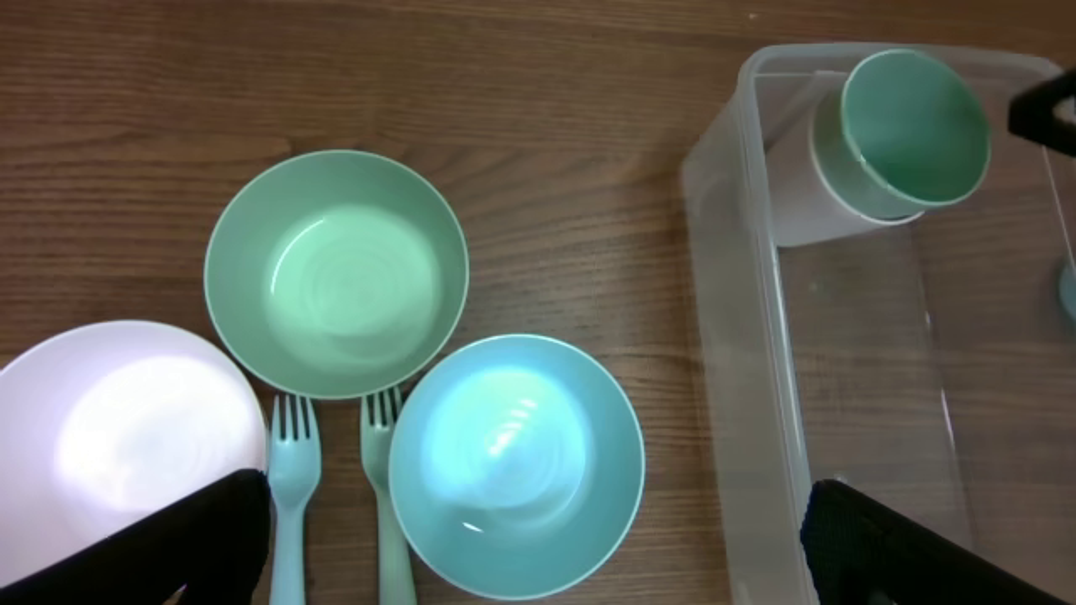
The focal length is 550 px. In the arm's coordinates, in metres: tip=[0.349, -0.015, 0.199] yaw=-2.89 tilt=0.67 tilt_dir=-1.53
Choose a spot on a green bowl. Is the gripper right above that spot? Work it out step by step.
Green bowl: at (337, 274)
Going straight down, the gripper lands at: (472, 440)
Offset right in the picture ≈ -0.077 m
Offset up in the picture ≈ 0.088 m
Picture right, in the arm's axes = (cos(yaw), sin(yaw)) = (cos(-2.89), sin(-2.89)) = (-0.969, -0.249)
Picture up, in the arm's axes = (-sin(yaw), cos(yaw)) = (0.249, -0.969)
Move = offset right × picture right + offset up × picture up = -0.077 × (-0.969, -0.249) + 0.088 × (0.249, -0.969) = (0.097, -0.066) m
New position = tip + move = (0.349, -0.015) + (0.097, -0.066) = (0.446, -0.081) m
Length of the move = √(0.097² + (-0.066)²) = 0.117 m
Lined up (within 0.02 m)? 0.117 ≥ 0.02, so no
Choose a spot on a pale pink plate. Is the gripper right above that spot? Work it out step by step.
Pale pink plate: at (116, 441)
Going straight down, the gripper lands at: (472, 440)
Offset right in the picture ≈ -0.174 m
Offset up in the picture ≈ -0.001 m
Picture right, in the arm's axes = (cos(yaw), sin(yaw)) = (cos(-2.89), sin(-2.89)) = (-0.969, -0.249)
Picture up, in the arm's axes = (-sin(yaw), cos(yaw)) = (0.249, -0.969)
Move = offset right × picture right + offset up × picture up = -0.174 × (-0.969, -0.249) + (-0.001) × (0.249, -0.969) = (0.168, 0.044) m
New position = tip + move = (0.349, -0.015) + (0.168, 0.044) = (0.517, 0.029) m
Length of the move = √(0.168² + 0.044²) = 0.174 m
Lined up (within 0.02 m)? 0.174 ≥ 0.02, so no
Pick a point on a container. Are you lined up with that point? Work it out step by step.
Container: at (723, 336)
Going straight down, the gripper lands at: (472, 440)
Offset right in the picture ≈ 0.131 m
Offset up in the picture ≈ 0.056 m
Picture right, in the arm's axes = (cos(yaw), sin(yaw)) = (cos(-2.89), sin(-2.89)) = (-0.969, -0.249)
Picture up, in the arm's axes = (-sin(yaw), cos(yaw)) = (0.249, -0.969)
Move = offset right × picture right + offset up × picture up = 0.131 × (-0.969, -0.249) + 0.056 × (0.249, -0.969) = (-0.113, -0.087) m
New position = tip + move = (0.349, -0.015) + (-0.113, -0.087) = (0.236, -0.102) m
Length of the move = √((-0.113)² + (-0.087)²) = 0.143 m
Lined up (within 0.02 m)? 0.143 ≥ 0.02, so no
